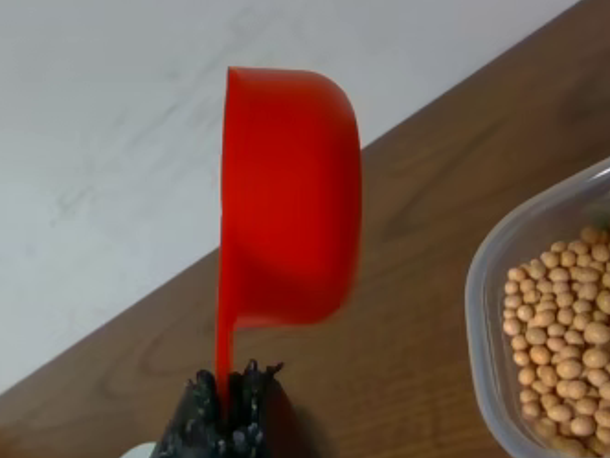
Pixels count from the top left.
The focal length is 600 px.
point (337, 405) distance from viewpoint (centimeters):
37.6
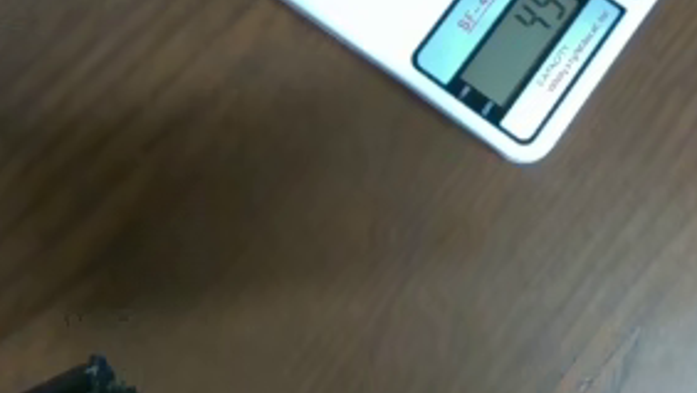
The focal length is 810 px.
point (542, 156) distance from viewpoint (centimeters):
30.4
